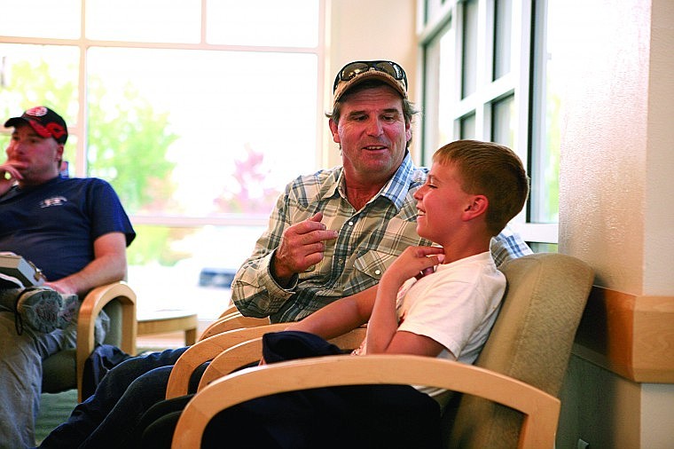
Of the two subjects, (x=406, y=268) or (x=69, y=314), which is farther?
(x=69, y=314)

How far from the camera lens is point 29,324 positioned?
2846 mm

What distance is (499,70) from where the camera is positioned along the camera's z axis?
11.9 feet

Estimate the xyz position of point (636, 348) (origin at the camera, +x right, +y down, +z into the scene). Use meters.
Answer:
(0.54, 0.23, 1.48)

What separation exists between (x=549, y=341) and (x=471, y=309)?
17 cm

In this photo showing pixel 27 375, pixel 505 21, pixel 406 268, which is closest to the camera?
pixel 406 268

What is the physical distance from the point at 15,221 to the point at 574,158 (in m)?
2.70

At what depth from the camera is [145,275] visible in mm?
6277

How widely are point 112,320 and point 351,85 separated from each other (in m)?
1.69

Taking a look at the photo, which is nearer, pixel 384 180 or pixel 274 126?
pixel 384 180

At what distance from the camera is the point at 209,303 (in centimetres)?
635

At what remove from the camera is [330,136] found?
5.89 meters

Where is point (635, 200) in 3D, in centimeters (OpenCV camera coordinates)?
(56, -5, 151)

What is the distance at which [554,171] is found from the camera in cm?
283

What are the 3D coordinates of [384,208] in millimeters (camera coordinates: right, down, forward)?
(135, -44, 2301)

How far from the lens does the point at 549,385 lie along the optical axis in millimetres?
1474

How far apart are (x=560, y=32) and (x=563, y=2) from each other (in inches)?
3.1

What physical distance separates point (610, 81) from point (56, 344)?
2.30 meters

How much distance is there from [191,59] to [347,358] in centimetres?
517

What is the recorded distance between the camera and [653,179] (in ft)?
4.81

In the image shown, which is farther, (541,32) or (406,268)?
(541,32)

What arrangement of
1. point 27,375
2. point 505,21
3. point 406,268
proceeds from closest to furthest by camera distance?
point 406,268 < point 27,375 < point 505,21

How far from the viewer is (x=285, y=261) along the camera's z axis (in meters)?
2.13
